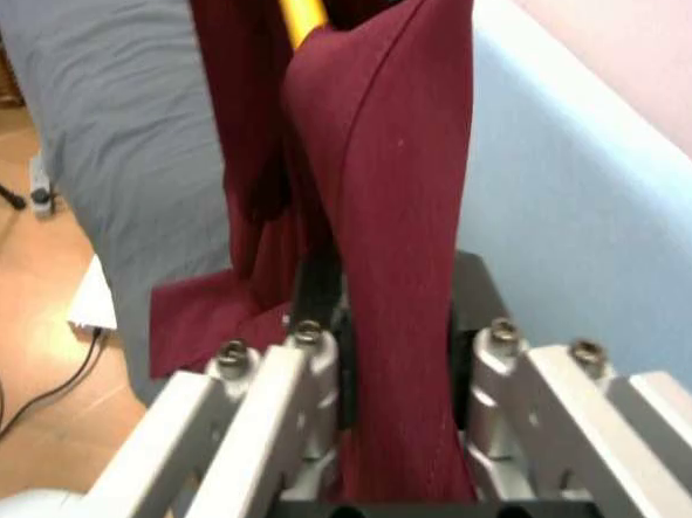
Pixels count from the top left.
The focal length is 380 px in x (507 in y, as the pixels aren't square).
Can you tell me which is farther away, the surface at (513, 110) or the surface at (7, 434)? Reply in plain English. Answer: Of the surface at (513, 110) and the surface at (7, 434), the more distant from the viewpoint is the surface at (7, 434).
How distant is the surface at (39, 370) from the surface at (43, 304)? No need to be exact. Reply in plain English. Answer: Straight-line distance, the surface at (43, 304) to the surface at (39, 370): 14 cm.
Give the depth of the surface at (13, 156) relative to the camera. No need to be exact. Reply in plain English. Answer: The range from the camera to the surface at (13, 156) is 117 cm.
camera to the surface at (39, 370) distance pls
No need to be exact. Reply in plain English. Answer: Seen from the camera, the surface at (39, 370) lies at a depth of 94 cm.
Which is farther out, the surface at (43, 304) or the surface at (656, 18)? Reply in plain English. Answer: Between the surface at (656, 18) and the surface at (43, 304), the one that lies farther from the camera is the surface at (43, 304).
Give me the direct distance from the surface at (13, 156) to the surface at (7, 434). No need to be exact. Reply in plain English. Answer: The direct distance between the surface at (13, 156) and the surface at (7, 434) works out to 66 cm.
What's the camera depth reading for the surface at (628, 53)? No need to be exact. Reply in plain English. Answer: The depth at the surface at (628, 53) is 59 cm.
